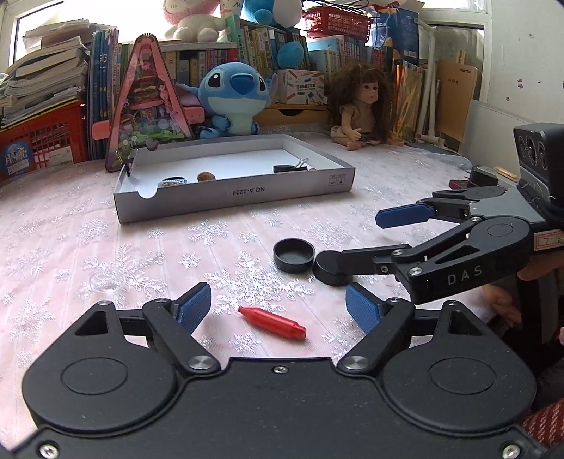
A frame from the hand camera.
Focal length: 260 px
Of the spot at pixel (x=243, y=263) and the spot at pixel (x=329, y=223), the one with the larger depth is the spot at pixel (x=329, y=223).
When the spot at pixel (x=381, y=208) and the spot at pixel (x=88, y=290) are compared by distance to the camera, the closer is the spot at pixel (x=88, y=290).
Measured from the camera, the spot at pixel (x=187, y=166) sits behind the spot at pixel (x=283, y=304) by 24.1 cm.
A string stretched from the spot at pixel (x=283, y=304) to the spot at pixel (x=243, y=263) would measure 5.2 cm.
The estimated depth of the spot at pixel (x=148, y=386) from the camera is 4.6 cm.
